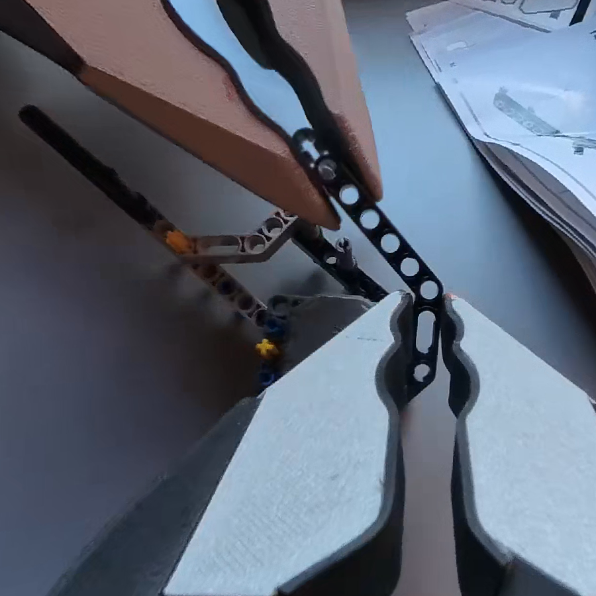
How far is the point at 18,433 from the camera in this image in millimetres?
209

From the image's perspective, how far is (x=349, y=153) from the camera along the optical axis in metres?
0.140

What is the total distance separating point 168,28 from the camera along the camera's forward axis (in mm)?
131

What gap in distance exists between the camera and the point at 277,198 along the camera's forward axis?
0.146 metres

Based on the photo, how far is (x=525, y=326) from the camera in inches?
7.35

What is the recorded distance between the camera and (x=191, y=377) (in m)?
0.205

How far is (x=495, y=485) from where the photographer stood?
72 millimetres

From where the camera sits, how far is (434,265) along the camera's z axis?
204 mm

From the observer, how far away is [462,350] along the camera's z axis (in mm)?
104
